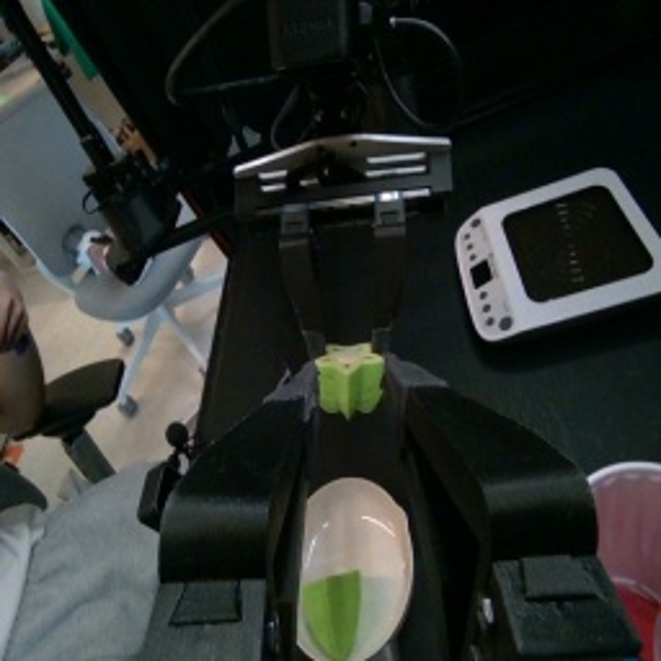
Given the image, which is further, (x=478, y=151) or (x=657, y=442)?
(x=478, y=151)

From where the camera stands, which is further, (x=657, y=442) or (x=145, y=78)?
(x=145, y=78)

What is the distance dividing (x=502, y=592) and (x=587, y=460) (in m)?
0.362

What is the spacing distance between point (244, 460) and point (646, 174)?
637mm

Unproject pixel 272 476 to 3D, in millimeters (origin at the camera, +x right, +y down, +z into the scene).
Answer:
(-11, 21, 80)

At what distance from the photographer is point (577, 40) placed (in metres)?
0.710

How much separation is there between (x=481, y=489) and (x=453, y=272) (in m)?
0.501

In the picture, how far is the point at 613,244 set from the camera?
0.446 m

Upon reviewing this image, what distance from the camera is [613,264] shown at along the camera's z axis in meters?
0.432

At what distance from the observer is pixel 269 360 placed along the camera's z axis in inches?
22.99

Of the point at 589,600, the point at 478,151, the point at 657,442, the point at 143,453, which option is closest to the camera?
the point at 589,600

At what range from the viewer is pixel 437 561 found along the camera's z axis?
104 mm

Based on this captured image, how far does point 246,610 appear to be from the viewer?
68 mm

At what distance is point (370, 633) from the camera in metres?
0.343

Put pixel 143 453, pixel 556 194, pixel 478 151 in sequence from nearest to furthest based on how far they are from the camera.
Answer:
pixel 556 194 → pixel 478 151 → pixel 143 453

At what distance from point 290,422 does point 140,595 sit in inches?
23.14

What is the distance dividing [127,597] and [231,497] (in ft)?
2.010

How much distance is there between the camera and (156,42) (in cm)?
72.3

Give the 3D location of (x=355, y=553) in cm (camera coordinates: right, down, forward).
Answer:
(2.4, 16.1, 39.2)

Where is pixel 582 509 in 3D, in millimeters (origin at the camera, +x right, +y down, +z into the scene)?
(44, 24, 71)

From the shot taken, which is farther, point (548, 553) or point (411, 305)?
point (411, 305)

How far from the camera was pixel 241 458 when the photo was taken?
86 mm

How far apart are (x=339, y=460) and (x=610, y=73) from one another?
0.657m
